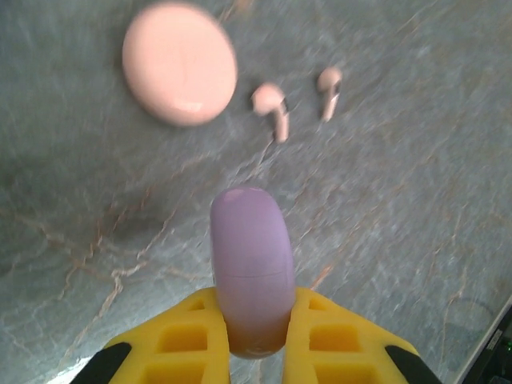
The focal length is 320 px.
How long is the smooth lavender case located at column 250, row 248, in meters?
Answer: 0.043 m
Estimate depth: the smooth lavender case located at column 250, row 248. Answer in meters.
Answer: 0.073 m
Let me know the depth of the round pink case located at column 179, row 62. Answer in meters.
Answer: 0.125 m
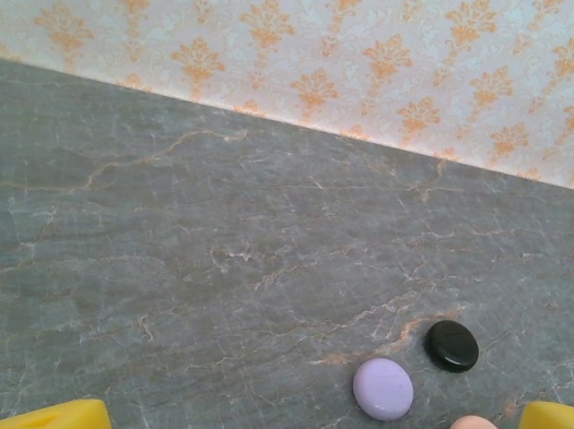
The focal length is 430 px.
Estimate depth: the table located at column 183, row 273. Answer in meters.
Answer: 0.370 m
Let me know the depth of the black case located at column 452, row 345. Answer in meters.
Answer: 0.381 m
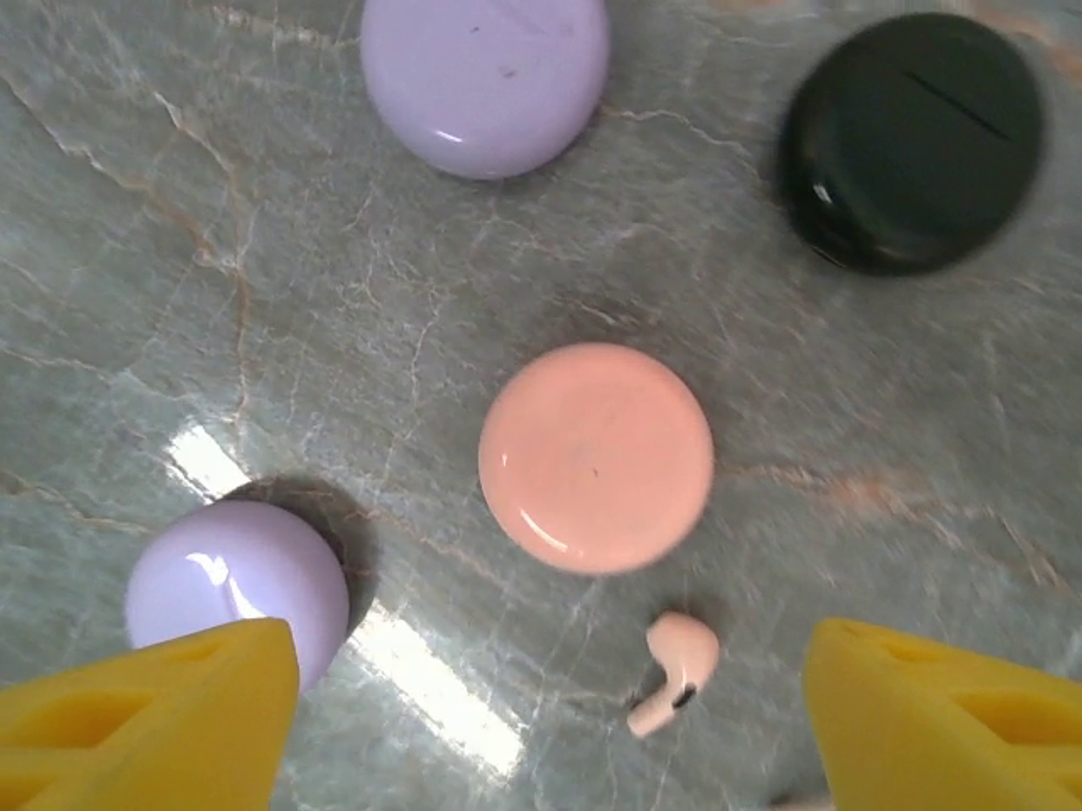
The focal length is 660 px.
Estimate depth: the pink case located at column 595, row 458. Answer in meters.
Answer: 0.134 m
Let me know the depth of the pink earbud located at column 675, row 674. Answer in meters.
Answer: 0.148 m
